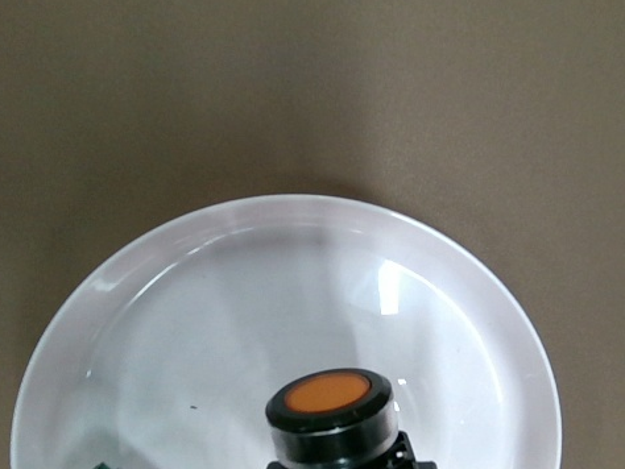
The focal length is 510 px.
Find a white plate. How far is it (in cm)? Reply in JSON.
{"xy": [252, 294], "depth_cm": 17.4}
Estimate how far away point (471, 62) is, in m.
0.172
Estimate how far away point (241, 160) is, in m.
0.169
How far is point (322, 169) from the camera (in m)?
0.173
